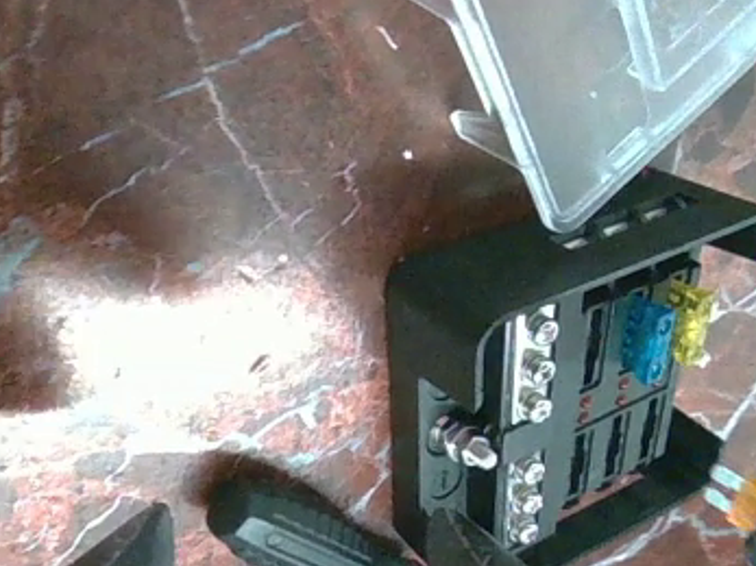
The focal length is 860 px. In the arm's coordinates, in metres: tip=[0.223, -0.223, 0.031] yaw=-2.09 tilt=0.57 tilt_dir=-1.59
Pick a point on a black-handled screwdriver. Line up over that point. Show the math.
Black-handled screwdriver: pixel (293, 538)
Spot straight below the gripper: (186, 410)
Error right in the image ≈ 0.016 m
Error up in the image ≈ -0.031 m
Image right, in the arm's axes = (cos(yaw), sin(yaw)) = (cos(-2.09), sin(-2.09)) = (-0.496, -0.868)
Image up, in the arm's axes = (-sin(yaw), cos(yaw)) = (0.868, -0.496)
Move = error right × image right + error up × image up = 0.016 × (-0.496, -0.868) + (-0.031) × (0.868, -0.496) = (-0.035, 0.001) m
New position = tip + move = (0.223, -0.223) + (-0.035, 0.001) = (0.188, -0.222) m
Length of the move = √((-0.035)² + 0.001²) = 0.035 m
Lined up before the move (within 0.02 m)? 0.035 ≥ 0.02, so no
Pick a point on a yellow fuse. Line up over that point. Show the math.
Yellow fuse: pixel (689, 301)
Spot straight below the gripper: (186, 410)
Error right in the image ≈ 0.111 m
Error up in the image ≈ 0.010 m
Image right, in the arm's axes = (cos(yaw), sin(yaw)) = (cos(-2.09), sin(-2.09)) = (-0.496, -0.868)
Image up, in the arm's axes = (-sin(yaw), cos(yaw)) = (0.868, -0.496)
Move = error right × image right + error up × image up = 0.111 × (-0.496, -0.868) + 0.010 × (0.868, -0.496) = (-0.046, -0.101) m
New position = tip + move = (0.223, -0.223) + (-0.046, -0.101) = (0.177, -0.324) m
Length of the move = √((-0.046)² + (-0.101)²) = 0.111 m
Lined up before the move (within 0.02 m)? 0.111 ≥ 0.02, so no
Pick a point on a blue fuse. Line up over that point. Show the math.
Blue fuse: pixel (645, 349)
Spot straight below the gripper: (186, 410)
Error right in the image ≈ 0.101 m
Error up in the image ≈ 0.000 m
Image right, in the arm's axes = (cos(yaw), sin(yaw)) = (cos(-2.09), sin(-2.09)) = (-0.496, -0.868)
Image up, in the arm's axes = (-sin(yaw), cos(yaw)) = (0.868, -0.496)
Move = error right × image right + error up × image up = 0.101 × (-0.496, -0.868) + 0.000 × (0.868, -0.496) = (-0.050, -0.088) m
New position = tip + move = (0.223, -0.223) + (-0.050, -0.088) = (0.173, -0.311) m
Length of the move = √((-0.050)² + (-0.088)²) = 0.101 m
Lined up before the move (within 0.02 m)? 0.101 ≥ 0.02, so no
